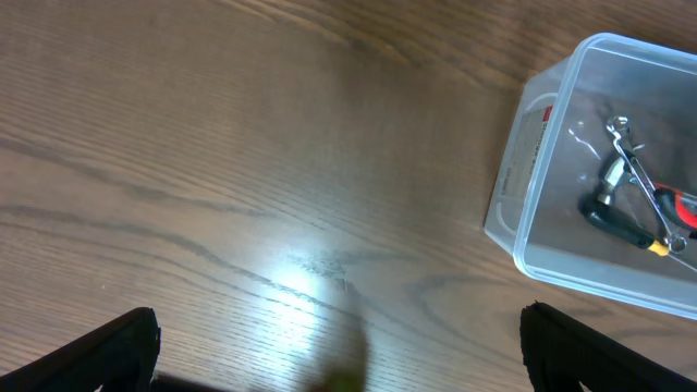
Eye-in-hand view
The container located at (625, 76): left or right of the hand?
Right.
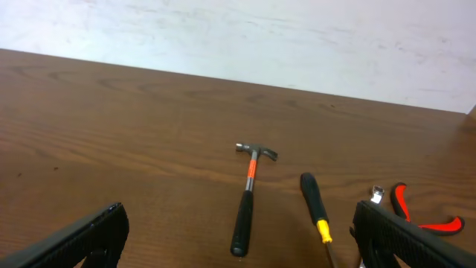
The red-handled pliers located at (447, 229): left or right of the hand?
Right.
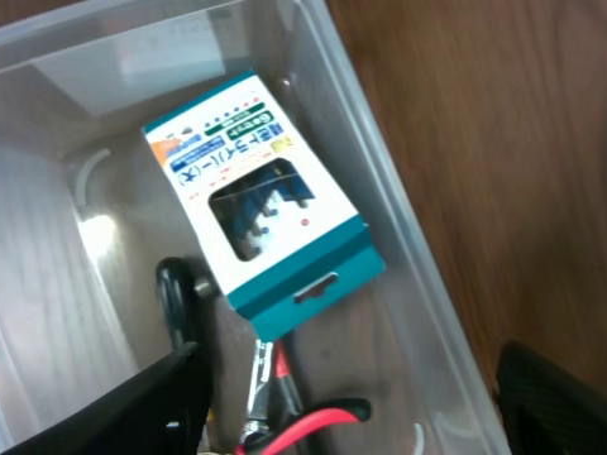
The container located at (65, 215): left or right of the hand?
Left.
